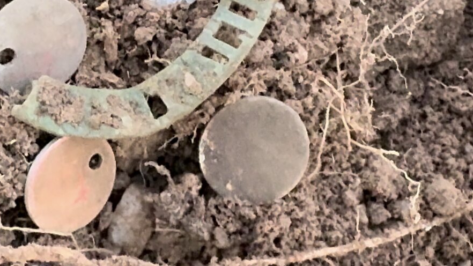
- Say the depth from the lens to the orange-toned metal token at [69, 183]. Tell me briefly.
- Approximately 206 mm.
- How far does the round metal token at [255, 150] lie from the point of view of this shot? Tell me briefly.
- About 213 mm.
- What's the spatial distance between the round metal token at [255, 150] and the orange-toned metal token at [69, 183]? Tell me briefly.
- ~39 mm
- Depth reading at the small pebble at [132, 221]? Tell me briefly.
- Roughly 214 mm.
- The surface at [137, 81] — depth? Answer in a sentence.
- I'd say 216 mm.
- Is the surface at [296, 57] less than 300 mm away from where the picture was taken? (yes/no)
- yes
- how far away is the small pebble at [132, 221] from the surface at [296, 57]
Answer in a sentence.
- That's roughly 49 mm.
